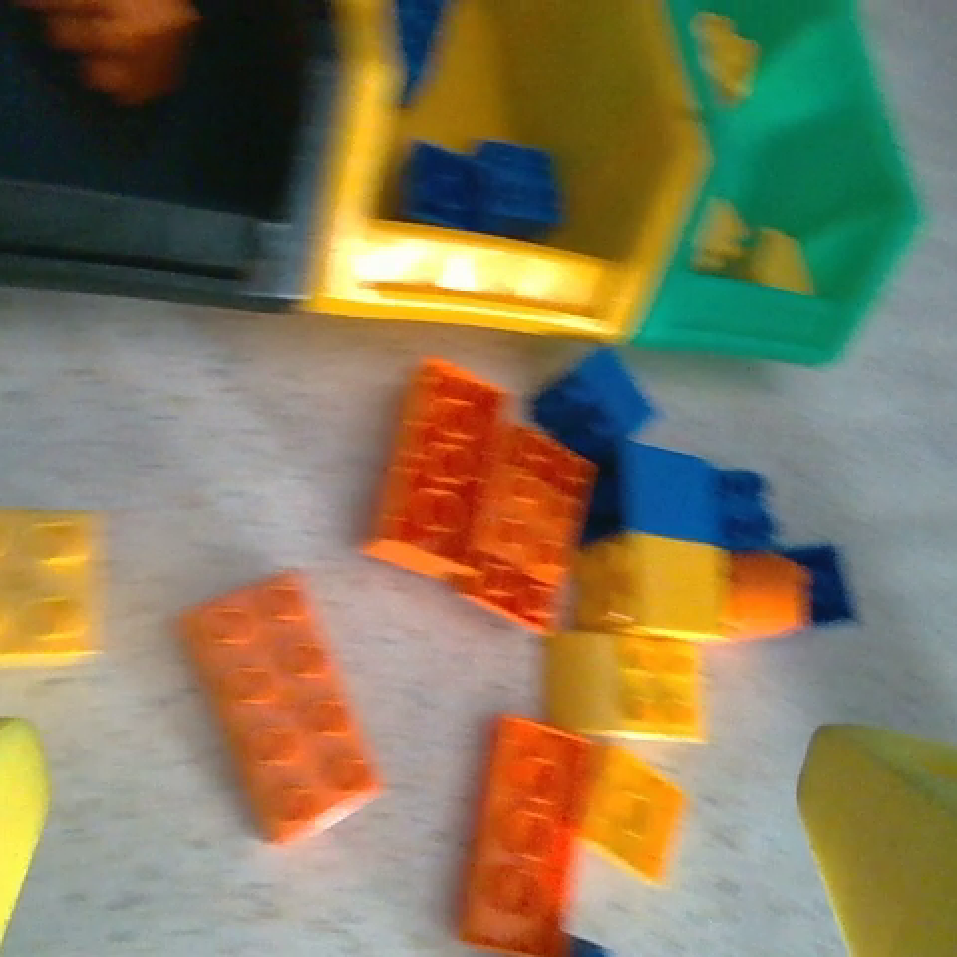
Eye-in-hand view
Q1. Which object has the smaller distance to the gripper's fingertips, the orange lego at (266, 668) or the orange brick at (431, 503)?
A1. The orange lego

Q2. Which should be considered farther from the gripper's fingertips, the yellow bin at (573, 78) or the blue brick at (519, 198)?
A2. The yellow bin

